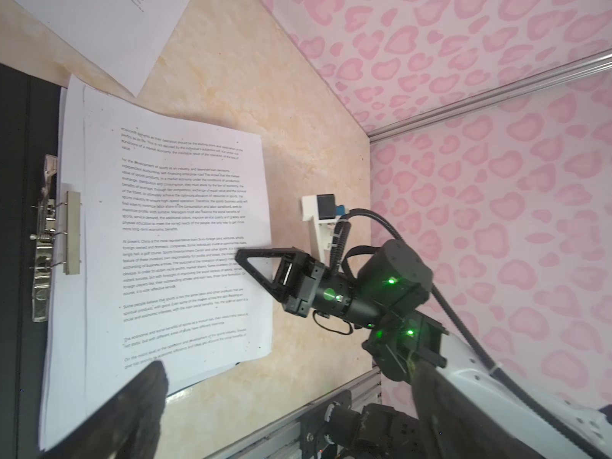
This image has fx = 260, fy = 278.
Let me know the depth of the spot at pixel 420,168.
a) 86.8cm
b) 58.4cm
a) 86.8cm
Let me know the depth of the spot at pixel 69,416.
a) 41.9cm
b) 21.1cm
b) 21.1cm
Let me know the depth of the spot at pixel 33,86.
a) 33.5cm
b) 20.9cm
b) 20.9cm
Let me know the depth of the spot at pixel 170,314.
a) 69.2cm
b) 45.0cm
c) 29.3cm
c) 29.3cm
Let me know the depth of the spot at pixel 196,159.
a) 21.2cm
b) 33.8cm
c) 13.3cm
b) 33.8cm
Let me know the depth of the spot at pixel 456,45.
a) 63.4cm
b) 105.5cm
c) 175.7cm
a) 63.4cm
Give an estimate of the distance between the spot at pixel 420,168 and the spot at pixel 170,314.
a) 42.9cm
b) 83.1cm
b) 83.1cm
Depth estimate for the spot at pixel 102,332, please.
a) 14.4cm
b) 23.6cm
b) 23.6cm
